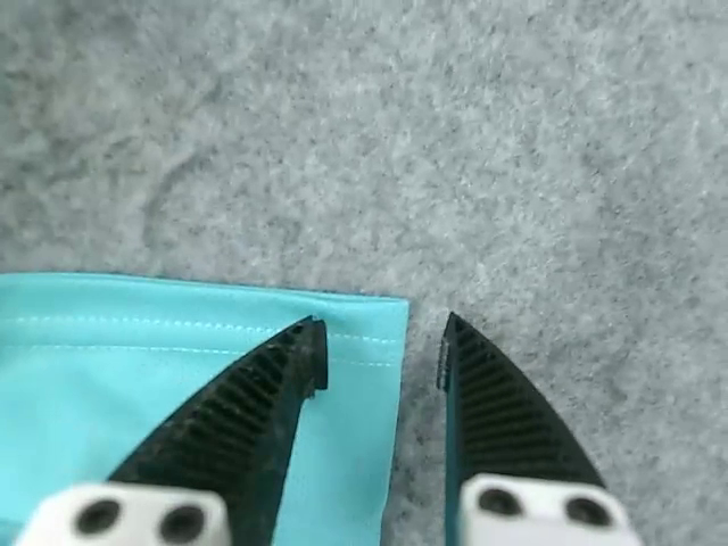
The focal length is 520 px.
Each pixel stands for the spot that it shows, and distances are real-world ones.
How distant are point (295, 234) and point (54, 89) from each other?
0.063m

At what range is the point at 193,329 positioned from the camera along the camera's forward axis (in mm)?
128

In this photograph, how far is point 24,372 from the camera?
12.3cm

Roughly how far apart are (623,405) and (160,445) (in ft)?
0.422

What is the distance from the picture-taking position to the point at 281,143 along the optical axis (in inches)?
4.89

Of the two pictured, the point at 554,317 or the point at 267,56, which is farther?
the point at 554,317

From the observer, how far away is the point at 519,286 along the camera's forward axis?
0.139 meters

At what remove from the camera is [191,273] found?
12.7 centimetres

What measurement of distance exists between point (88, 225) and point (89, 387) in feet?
0.126

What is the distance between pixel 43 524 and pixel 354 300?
0.079m

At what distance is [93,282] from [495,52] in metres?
0.111

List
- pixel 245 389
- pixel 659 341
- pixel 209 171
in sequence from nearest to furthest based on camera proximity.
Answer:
pixel 245 389
pixel 209 171
pixel 659 341

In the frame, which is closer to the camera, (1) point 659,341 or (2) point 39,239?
(2) point 39,239

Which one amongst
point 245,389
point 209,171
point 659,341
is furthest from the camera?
point 659,341

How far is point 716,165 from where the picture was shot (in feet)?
0.460

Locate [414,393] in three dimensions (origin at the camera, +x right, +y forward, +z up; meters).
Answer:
(0.016, 0.141, -0.035)

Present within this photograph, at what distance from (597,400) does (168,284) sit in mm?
122

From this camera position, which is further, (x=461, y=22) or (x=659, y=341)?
(x=659, y=341)

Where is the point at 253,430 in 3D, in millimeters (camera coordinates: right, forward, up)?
(-19, 93, -29)

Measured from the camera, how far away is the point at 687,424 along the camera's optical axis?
0.512 feet

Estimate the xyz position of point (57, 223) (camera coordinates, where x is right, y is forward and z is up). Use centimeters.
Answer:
(-7.0, 12.1, 1.0)

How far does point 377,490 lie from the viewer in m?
0.137

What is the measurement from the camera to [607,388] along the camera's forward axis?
0.150 metres
